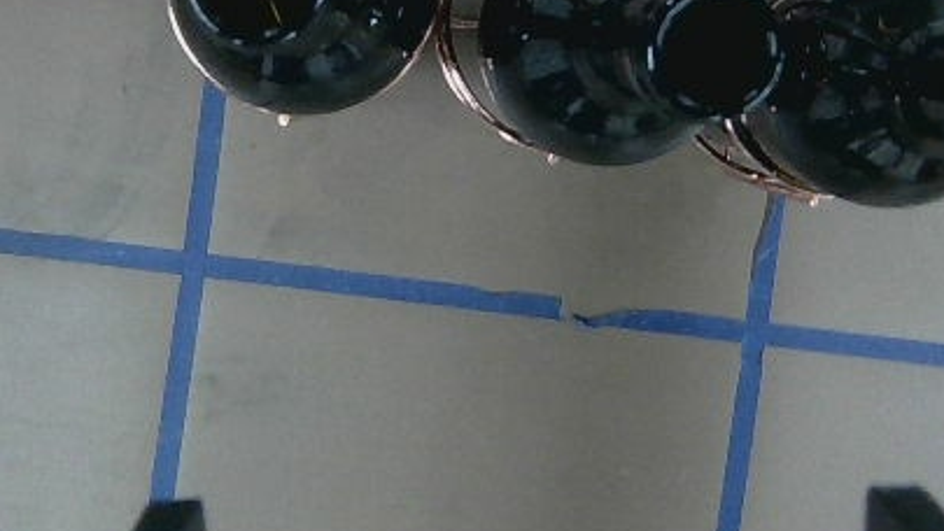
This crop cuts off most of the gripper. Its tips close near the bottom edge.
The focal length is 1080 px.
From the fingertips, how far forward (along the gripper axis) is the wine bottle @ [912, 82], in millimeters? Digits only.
111
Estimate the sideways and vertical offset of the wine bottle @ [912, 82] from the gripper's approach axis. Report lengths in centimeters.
right by 10.2 / up by 5.8
